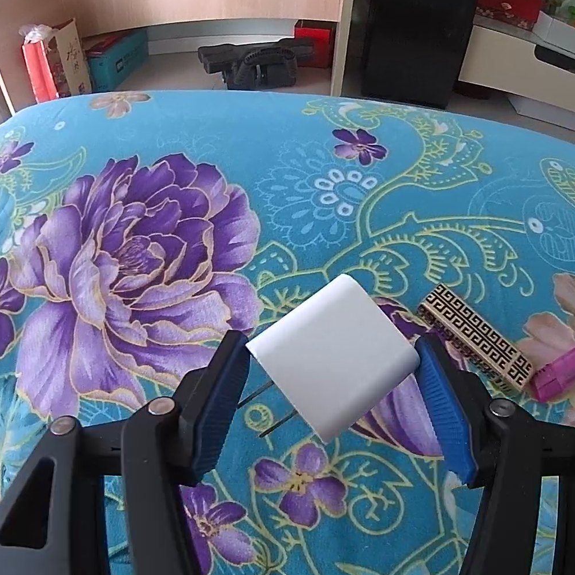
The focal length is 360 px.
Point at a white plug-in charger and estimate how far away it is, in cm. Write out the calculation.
Pixel: (336, 354)
Opposite edges: (296, 307), (375, 404)
Span in pixels = sqrt((375 - 296)^2 + (404 - 307)^2) = 125 px
Actual span: about 4.0 cm
Distance from the camera = focal length * actual span / span in pixels = 360 * 4.0 / 125 = 11.5 cm
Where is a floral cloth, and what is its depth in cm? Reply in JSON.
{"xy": [85, 260], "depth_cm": 19.9}
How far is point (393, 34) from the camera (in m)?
1.00
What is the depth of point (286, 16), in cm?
111.6
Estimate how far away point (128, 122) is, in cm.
29.4
